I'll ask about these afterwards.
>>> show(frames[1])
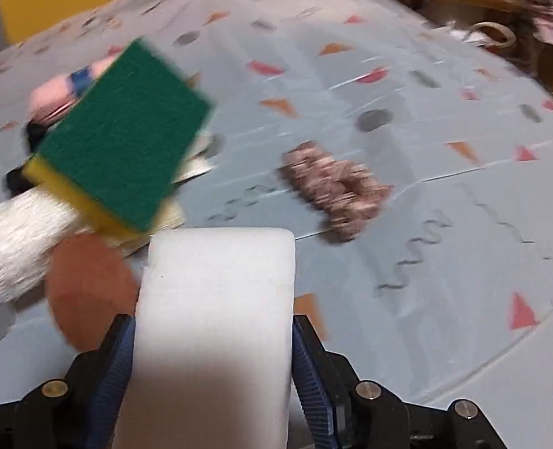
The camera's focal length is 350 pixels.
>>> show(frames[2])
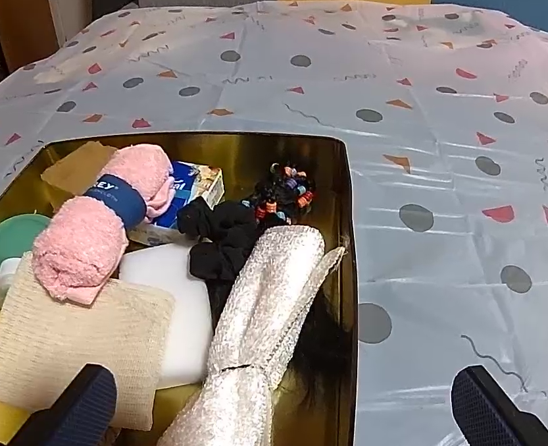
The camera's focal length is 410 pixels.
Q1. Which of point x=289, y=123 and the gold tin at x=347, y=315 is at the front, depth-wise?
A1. The gold tin at x=347, y=315.

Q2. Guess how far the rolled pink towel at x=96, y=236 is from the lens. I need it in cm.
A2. ~20.4 cm.

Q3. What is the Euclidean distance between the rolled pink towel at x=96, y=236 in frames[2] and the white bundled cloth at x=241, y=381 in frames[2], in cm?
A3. ~10.7 cm.

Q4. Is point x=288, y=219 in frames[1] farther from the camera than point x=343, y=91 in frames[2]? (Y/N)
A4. N.

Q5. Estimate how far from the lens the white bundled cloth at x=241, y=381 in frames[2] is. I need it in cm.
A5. ~18.0 cm.

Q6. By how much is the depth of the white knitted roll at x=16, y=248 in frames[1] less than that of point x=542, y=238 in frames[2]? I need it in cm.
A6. 17.8 cm.

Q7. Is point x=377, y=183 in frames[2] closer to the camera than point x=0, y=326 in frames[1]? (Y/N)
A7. N.

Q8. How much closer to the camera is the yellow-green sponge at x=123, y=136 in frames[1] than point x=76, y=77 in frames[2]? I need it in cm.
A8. 40.8 cm.

